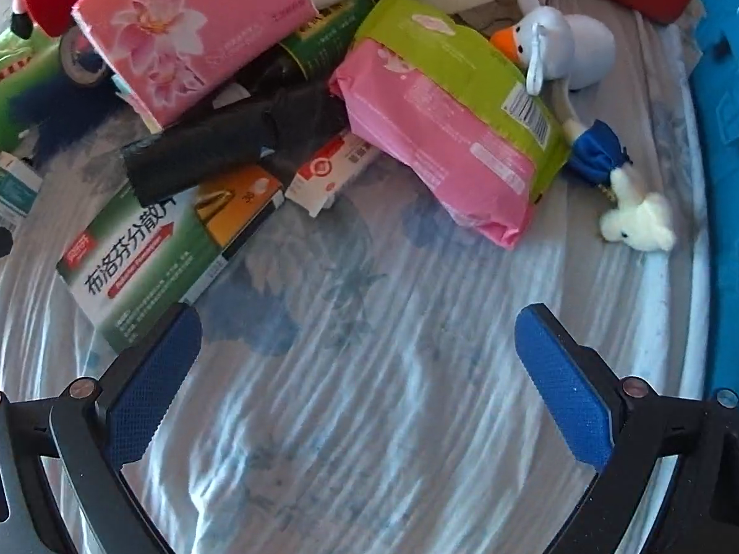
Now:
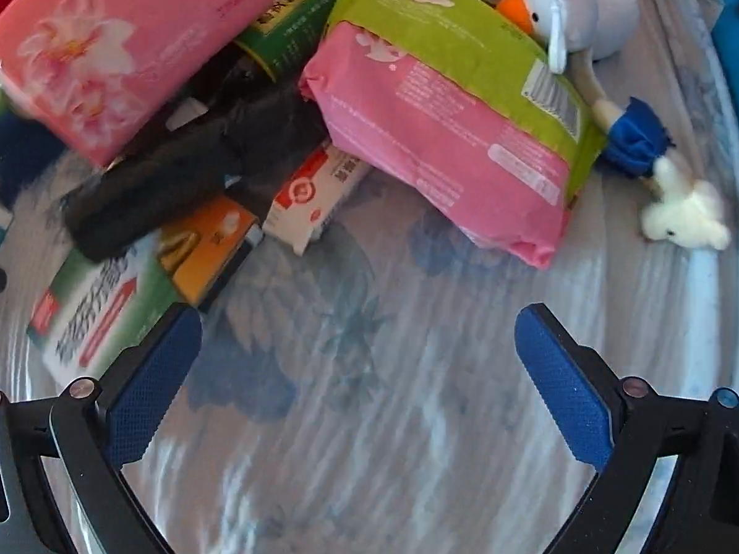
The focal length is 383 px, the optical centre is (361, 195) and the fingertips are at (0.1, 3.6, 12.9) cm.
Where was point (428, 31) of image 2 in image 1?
[432, 52]
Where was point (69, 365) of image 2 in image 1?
[97, 295]
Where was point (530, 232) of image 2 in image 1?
[498, 213]
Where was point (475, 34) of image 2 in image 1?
[469, 58]
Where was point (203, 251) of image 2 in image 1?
[235, 206]
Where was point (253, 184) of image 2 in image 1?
[279, 159]
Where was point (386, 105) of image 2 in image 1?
[396, 105]
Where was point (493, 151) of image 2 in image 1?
[474, 148]
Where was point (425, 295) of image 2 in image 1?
[412, 260]
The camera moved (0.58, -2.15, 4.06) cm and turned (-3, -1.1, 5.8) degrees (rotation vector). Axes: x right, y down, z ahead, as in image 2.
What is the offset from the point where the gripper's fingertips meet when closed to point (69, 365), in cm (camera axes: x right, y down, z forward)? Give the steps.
Match in image 1: (97, 295)
Lens distortion: too large to triangulate
Depth ≈ 12.7 cm
Right of the camera ≈ -13.7 cm
Down from the camera ≈ 8.0 cm
Offset = (right, down, depth) − fingertips = (-13.7, 8.0, 12.7) − (0.1, 3.6, 12.9) = (-13.8, 4.4, -0.2) cm
Between the fingers? no
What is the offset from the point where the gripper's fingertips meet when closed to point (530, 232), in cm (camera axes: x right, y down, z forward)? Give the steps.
Match in image 1: (498, 213)
Lens distortion: small
With the camera's turn undone = (498, 213) rotated by (3, 1.1, -5.8) degrees = (506, 179)
Disparity in y = 179 − 232 = -53 px
Pixels from centre = 179 − 195 = -16 px
Depth = (focal length × move down − pixels from centre × move ahead) ÷ disparity = (383 × (-2.15) − (-16) × 4.06) ÷ (-53) = (-823.45 − (-64.96)) ÷ (-53) = -758.49 ÷ (-53) = 14.3 cm
Right of the camera ≈ 6.8 cm
Down from the camera ≈ 1.5 cm
Offset = (right, down, depth) − fingertips = (6.8, 1.5, 14.3) − (0.1, 3.6, 12.9) = (6.7, -2.1, 1.4) cm
Between the fingers? no
